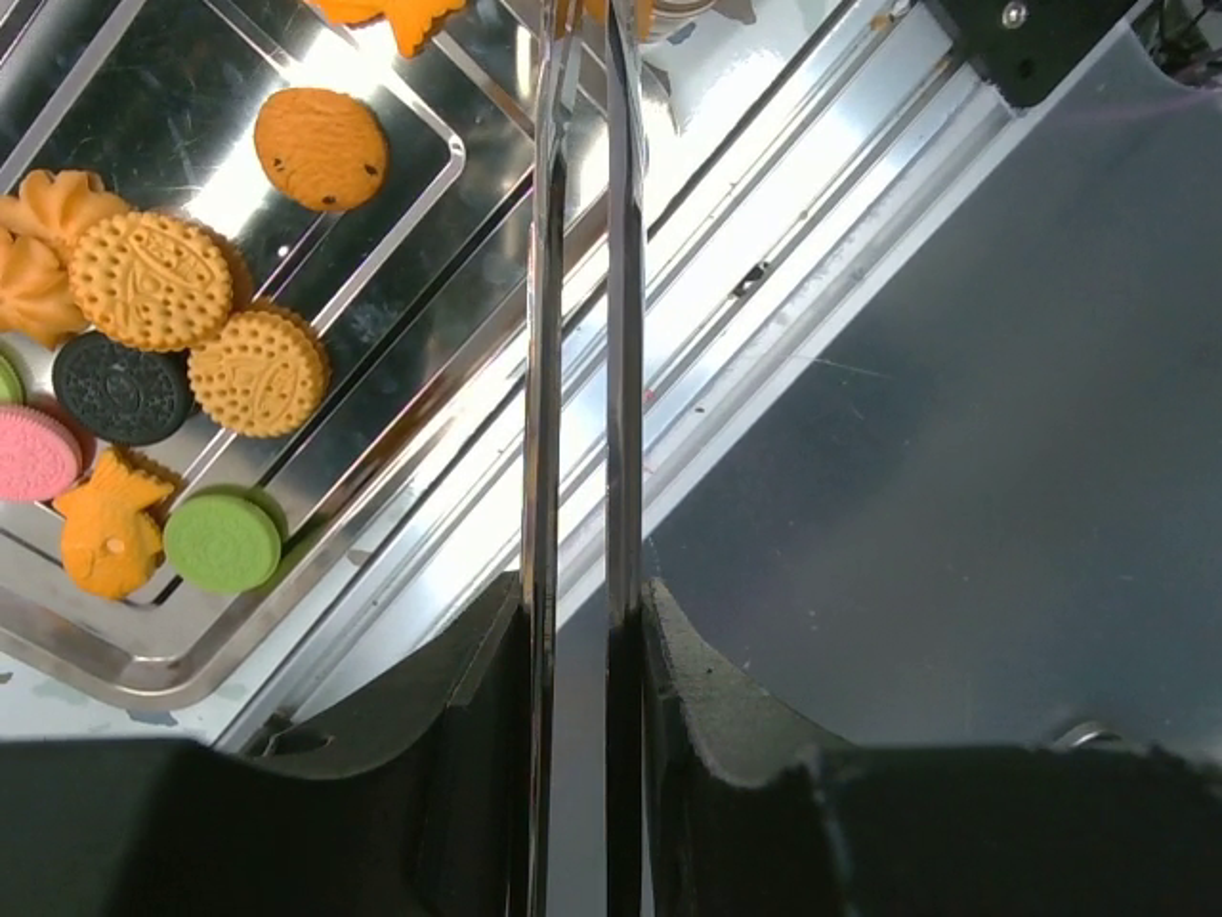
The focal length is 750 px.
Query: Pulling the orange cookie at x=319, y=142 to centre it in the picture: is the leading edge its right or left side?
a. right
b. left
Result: a
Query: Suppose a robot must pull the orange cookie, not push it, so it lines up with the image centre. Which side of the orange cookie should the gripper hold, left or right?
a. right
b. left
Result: a
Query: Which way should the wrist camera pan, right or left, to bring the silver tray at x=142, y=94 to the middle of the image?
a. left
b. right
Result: a
